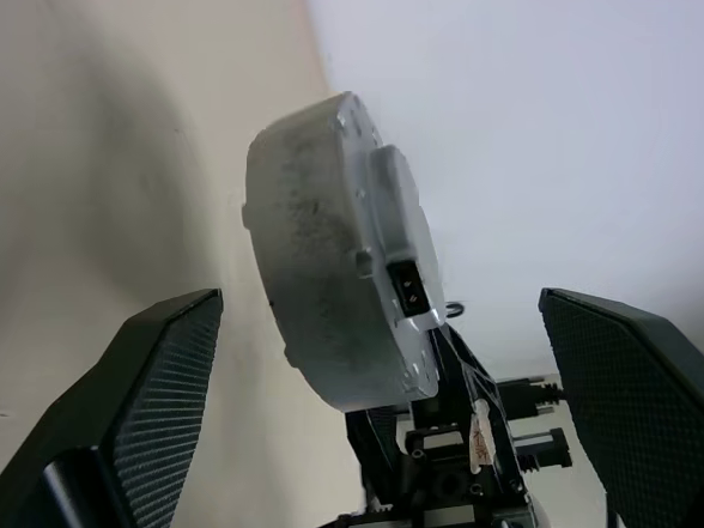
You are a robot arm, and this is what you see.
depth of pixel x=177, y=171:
0.196 meters
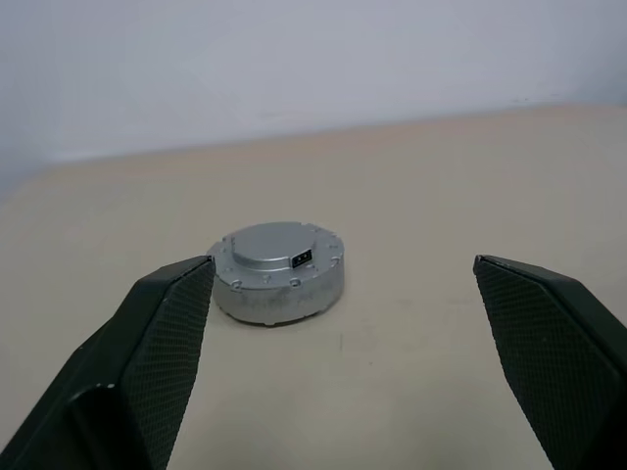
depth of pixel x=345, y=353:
0.203 meters
